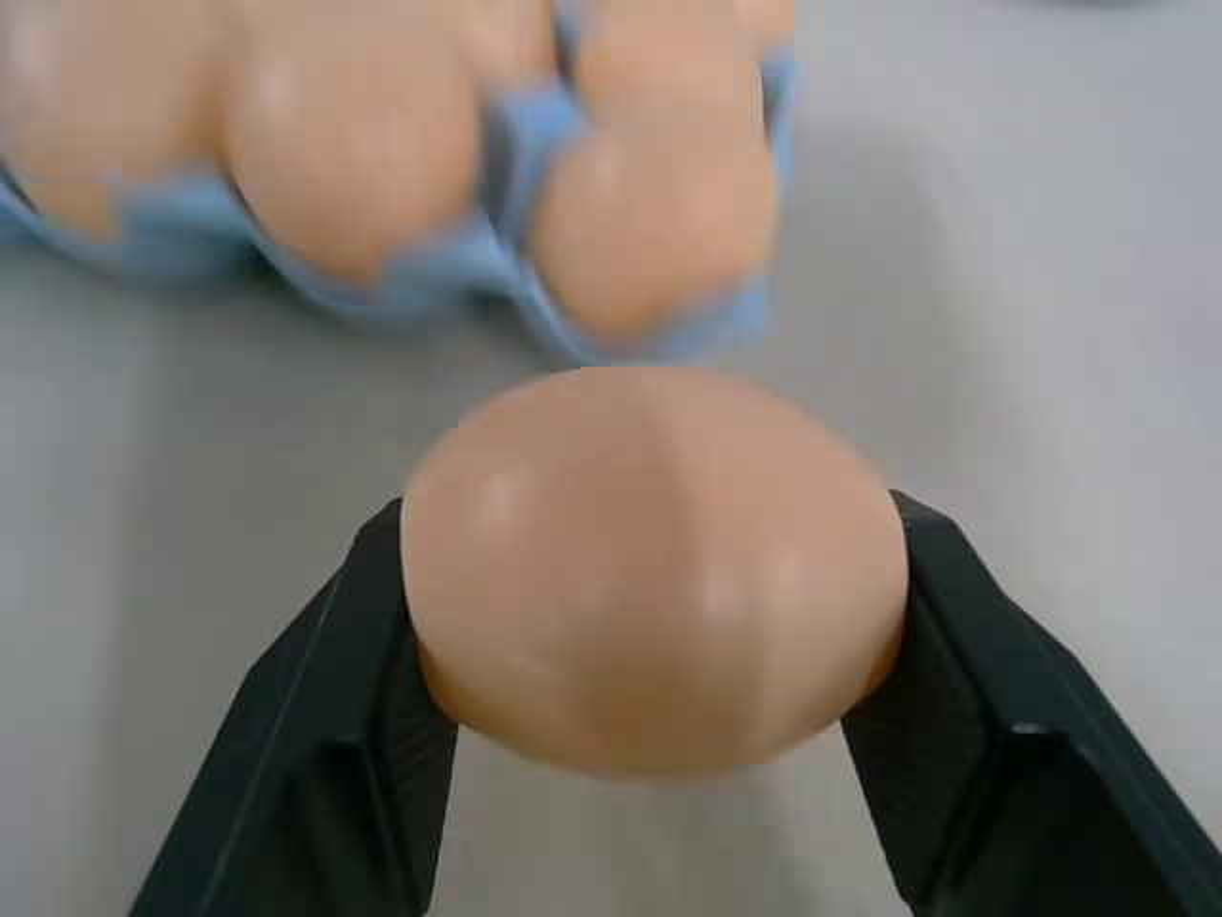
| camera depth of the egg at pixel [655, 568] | 2.4 inches |
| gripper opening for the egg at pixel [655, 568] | 1.8 inches |
